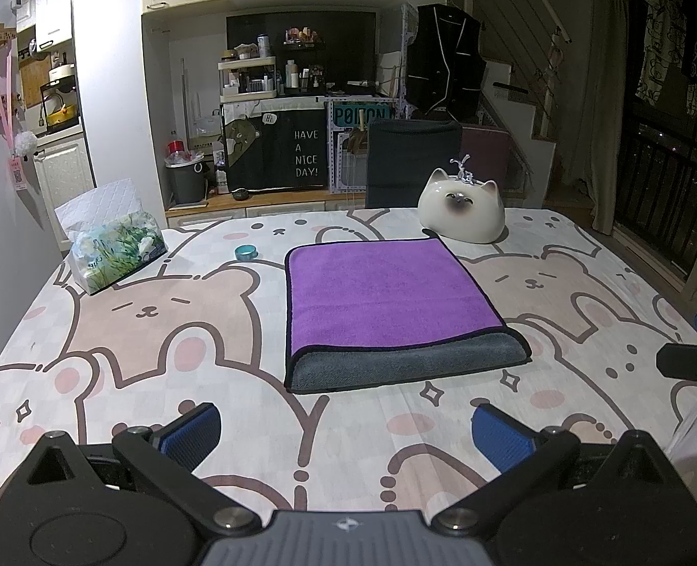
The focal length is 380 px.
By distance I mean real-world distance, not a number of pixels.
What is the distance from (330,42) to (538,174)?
1.691 metres

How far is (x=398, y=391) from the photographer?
406mm

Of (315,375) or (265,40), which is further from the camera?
(265,40)

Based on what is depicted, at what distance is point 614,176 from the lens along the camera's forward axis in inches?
97.60

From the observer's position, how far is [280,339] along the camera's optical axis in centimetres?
47.5

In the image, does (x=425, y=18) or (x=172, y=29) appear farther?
(x=172, y=29)

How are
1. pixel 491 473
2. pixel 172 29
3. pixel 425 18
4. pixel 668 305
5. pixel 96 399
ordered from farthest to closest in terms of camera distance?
pixel 172 29 > pixel 425 18 > pixel 668 305 > pixel 96 399 > pixel 491 473

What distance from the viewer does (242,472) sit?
31.5 centimetres

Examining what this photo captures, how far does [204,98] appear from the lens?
2.231m

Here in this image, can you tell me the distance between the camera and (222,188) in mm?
2313

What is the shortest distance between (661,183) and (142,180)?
3.660 metres

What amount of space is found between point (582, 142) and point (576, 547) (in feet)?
11.668

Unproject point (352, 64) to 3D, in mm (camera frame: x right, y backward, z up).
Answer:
(29, -2248, 1468)

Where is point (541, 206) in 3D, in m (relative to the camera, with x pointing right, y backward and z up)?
(1.447, -2.589, 0.600)

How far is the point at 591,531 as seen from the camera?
0.145 feet

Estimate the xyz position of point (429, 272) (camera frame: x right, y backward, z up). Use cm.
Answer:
(13.1, -60.9, 1.8)

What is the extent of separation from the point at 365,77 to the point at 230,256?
2160 mm

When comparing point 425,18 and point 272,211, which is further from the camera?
point 272,211

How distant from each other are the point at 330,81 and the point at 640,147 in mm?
2457

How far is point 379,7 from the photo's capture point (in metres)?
1.959

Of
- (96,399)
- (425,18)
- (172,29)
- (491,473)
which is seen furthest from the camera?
(172,29)

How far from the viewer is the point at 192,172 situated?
6.978 feet

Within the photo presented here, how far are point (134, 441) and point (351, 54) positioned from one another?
2.643 metres
